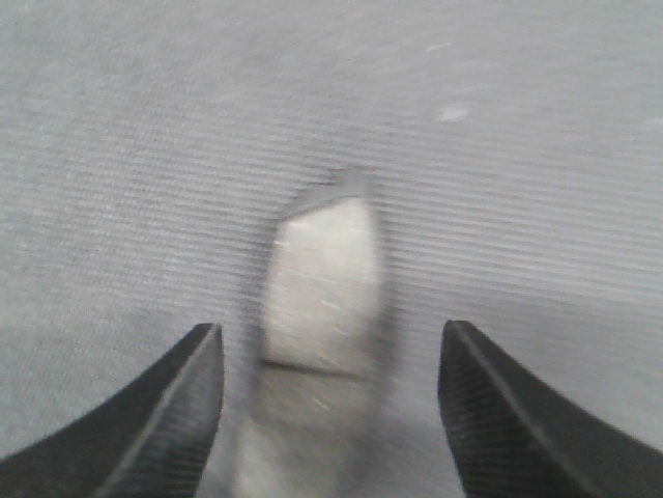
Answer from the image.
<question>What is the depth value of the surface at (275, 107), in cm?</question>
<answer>15</answer>
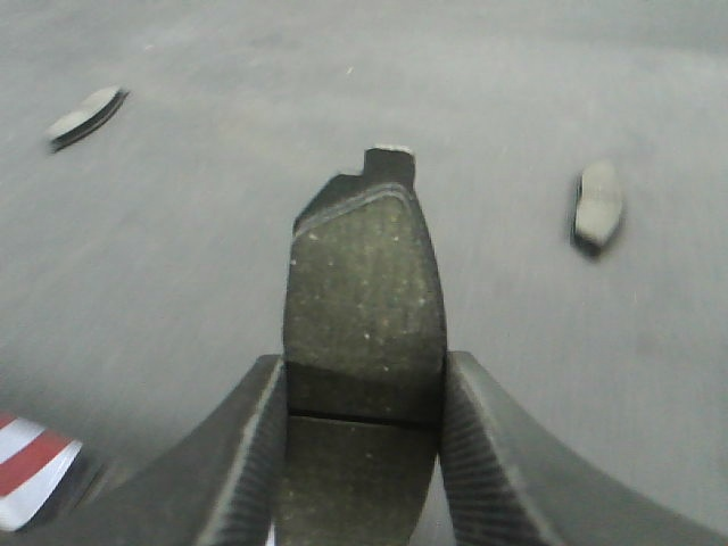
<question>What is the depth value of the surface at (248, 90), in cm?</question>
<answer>64</answer>
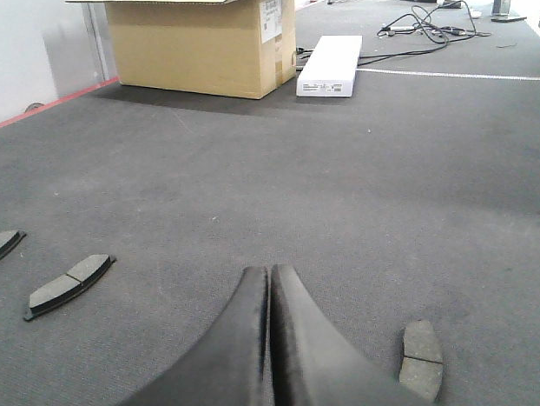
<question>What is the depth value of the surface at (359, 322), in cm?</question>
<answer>43</answer>
